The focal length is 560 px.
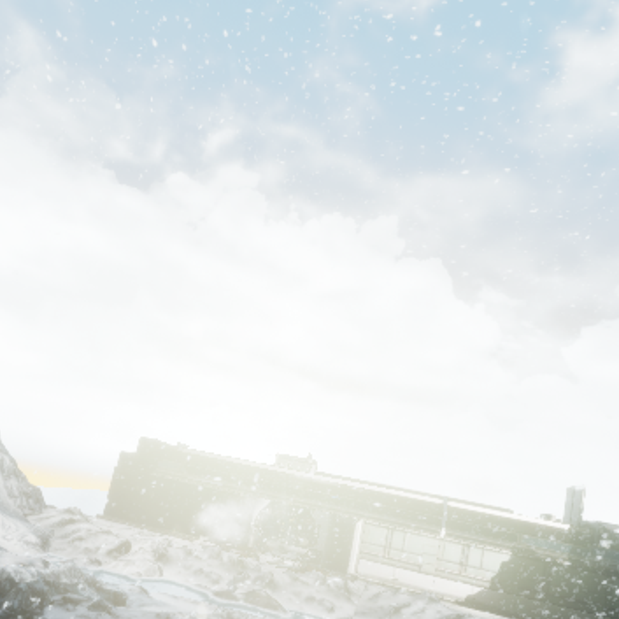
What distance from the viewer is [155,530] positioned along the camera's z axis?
27.9 metres

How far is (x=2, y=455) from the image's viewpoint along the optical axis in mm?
26932

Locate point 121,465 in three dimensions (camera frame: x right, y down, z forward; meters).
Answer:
(-10.84, 9.19, 30.62)

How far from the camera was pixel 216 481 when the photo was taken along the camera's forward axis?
29.5 metres

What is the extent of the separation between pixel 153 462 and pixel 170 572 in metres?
9.55

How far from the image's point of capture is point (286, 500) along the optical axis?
2829cm

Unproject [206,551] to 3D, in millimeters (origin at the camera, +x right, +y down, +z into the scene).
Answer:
(-4773, 11256, 24083)

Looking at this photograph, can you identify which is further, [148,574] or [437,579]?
[437,579]

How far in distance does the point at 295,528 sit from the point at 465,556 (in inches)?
523

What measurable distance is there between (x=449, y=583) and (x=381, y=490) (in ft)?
20.7

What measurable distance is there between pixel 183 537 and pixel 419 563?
39.5 feet

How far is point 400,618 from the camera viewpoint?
69.6 ft

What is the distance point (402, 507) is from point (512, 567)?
603 centimetres

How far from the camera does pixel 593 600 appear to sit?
2403 centimetres

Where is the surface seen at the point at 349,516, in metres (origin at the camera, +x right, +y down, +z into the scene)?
(2.00, 10.73, 27.37)

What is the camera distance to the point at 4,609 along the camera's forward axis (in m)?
13.0

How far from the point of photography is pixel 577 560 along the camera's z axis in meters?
25.2

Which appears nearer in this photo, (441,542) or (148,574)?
(148,574)

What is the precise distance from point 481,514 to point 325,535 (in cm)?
840

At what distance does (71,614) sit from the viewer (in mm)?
13528
